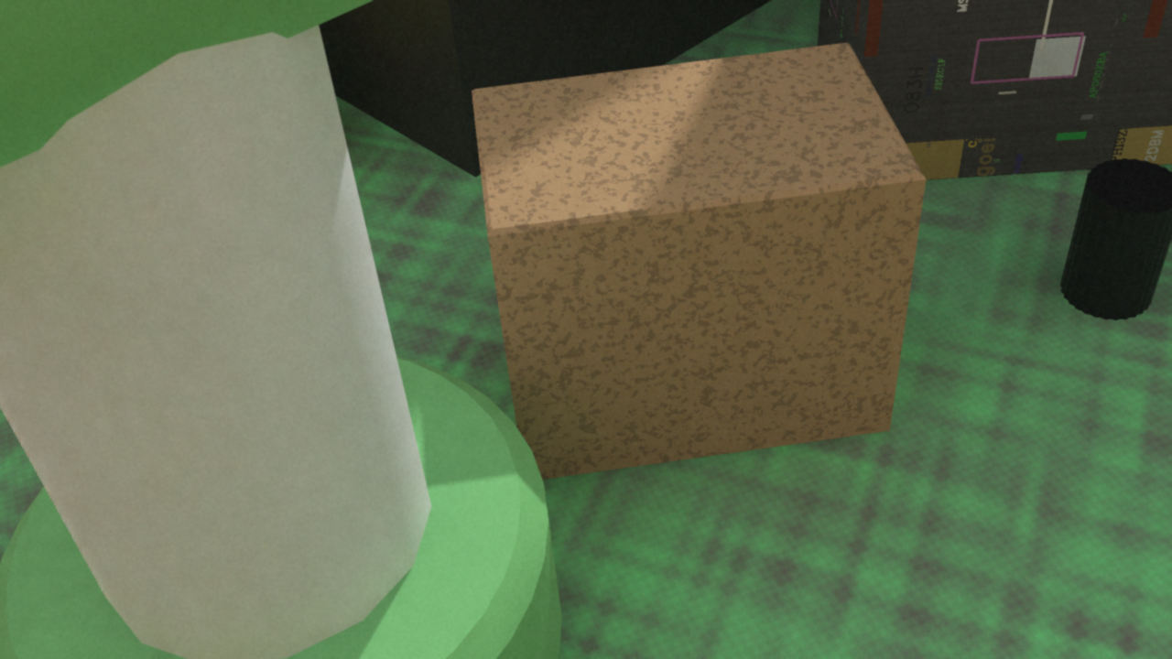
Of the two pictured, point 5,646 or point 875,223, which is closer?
point 5,646

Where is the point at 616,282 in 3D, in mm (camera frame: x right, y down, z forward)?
(5, -8, 211)

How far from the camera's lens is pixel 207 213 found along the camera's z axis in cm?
12.9

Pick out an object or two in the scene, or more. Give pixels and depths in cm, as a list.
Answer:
- box (698, 255): 20.9 cm

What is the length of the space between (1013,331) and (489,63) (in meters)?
0.138

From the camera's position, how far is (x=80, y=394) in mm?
139

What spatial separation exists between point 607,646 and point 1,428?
141 millimetres

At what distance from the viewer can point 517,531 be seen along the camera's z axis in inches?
7.49

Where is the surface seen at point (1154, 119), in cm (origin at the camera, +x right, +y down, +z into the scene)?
(13.4, -5.0, 29.4)

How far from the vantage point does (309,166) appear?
0.138m

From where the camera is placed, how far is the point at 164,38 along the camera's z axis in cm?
11.3

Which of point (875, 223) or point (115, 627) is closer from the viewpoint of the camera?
point (115, 627)

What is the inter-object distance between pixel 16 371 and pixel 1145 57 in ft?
0.812

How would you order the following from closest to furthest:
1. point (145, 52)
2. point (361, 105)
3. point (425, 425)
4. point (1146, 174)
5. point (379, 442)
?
1. point (145, 52)
2. point (379, 442)
3. point (425, 425)
4. point (1146, 174)
5. point (361, 105)

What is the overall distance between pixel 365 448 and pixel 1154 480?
0.498ft

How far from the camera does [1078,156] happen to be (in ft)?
0.988

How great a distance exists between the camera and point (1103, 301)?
0.263 m

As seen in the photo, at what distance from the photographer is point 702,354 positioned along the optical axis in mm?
225
